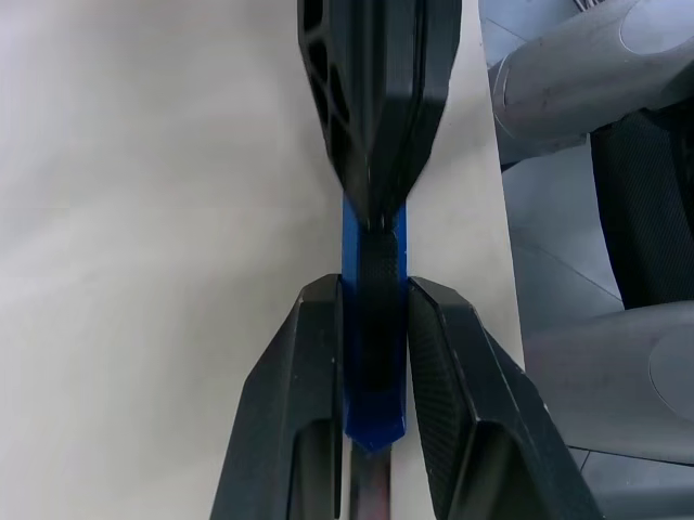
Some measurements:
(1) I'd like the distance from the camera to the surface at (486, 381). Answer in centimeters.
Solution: The camera is 6.3 centimeters from the surface at (486, 381).
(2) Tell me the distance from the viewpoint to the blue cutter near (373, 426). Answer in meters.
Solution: Close to 0.090 meters.
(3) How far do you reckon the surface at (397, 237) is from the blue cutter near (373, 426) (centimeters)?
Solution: I'd say 4.1 centimeters.
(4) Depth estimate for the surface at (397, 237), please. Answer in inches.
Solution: 3.8 inches or so.
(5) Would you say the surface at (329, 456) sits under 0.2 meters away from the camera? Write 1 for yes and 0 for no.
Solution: 1
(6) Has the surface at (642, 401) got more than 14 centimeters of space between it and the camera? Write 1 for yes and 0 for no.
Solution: 1
